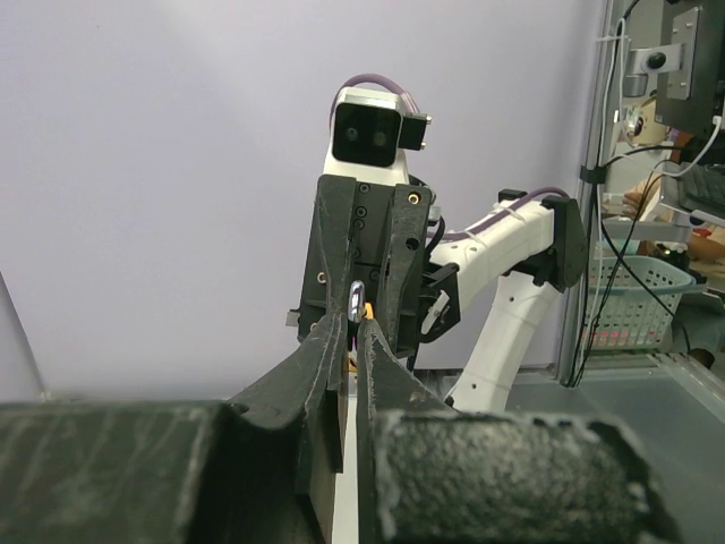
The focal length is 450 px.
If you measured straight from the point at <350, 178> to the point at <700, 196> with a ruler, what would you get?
Approx. 21.0 inches
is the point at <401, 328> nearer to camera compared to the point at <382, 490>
No
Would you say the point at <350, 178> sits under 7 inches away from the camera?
No
